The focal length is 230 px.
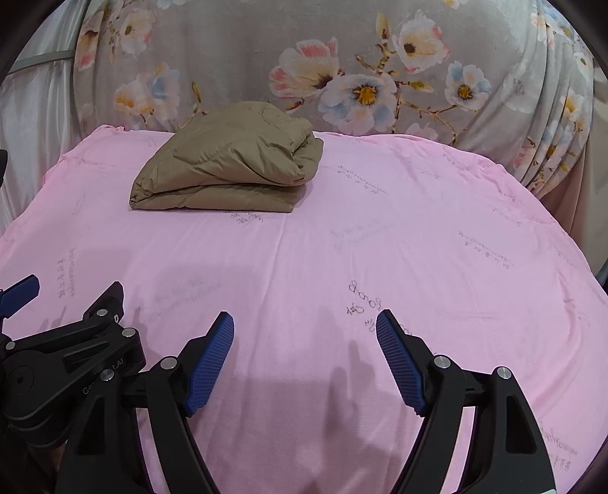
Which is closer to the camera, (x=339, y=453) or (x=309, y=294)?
(x=339, y=453)

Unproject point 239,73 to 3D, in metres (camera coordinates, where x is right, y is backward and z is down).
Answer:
(-0.172, -0.460, -0.475)

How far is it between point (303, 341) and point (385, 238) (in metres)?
0.160

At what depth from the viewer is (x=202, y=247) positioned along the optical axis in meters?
0.222

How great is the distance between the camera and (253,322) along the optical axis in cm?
16.2

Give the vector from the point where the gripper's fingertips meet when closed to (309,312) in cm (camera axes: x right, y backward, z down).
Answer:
(0.2, -4.3, 0.8)

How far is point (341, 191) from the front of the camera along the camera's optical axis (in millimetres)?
348

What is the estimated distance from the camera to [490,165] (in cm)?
53.0

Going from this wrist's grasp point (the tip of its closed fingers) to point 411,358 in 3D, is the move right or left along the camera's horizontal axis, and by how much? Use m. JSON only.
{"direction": "right", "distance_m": 0.039}

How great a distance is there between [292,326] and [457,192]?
44.8cm

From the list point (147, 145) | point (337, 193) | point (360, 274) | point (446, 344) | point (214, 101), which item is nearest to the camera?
point (446, 344)

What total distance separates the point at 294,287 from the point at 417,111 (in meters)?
0.642

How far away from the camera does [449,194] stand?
1.265 ft

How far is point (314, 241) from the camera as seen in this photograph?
24.3 cm

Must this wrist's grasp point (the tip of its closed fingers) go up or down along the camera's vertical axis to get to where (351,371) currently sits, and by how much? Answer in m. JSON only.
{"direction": "down", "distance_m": 0.040}

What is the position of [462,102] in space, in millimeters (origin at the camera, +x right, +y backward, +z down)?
(461, -458, -445)

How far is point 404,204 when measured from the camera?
1.093 feet

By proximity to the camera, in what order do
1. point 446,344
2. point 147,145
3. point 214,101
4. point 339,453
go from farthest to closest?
1. point 214,101
2. point 147,145
3. point 446,344
4. point 339,453

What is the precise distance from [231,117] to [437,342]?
0.410 metres

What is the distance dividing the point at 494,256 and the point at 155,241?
430 millimetres

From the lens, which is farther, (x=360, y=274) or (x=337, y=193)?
(x=337, y=193)

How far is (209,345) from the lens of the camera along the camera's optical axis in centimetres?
8.5

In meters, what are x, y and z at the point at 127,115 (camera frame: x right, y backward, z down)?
(-0.586, -0.495, -0.457)

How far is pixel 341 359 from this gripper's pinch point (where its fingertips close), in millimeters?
43

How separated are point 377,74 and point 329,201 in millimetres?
447

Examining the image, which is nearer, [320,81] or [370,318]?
[370,318]

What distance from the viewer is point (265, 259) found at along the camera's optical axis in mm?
216
